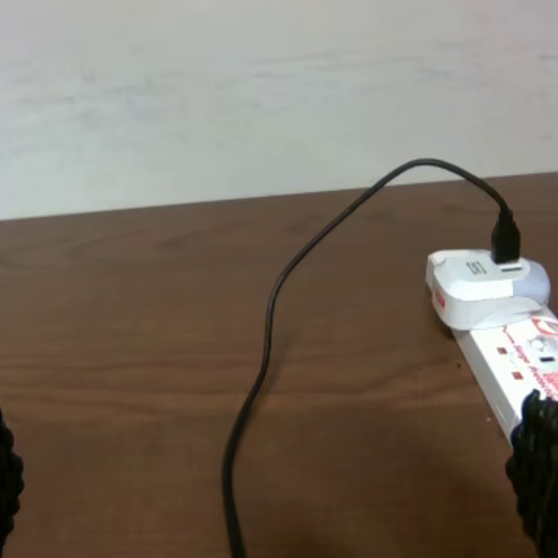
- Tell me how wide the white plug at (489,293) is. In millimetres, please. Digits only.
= 51
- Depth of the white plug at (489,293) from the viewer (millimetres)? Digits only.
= 317
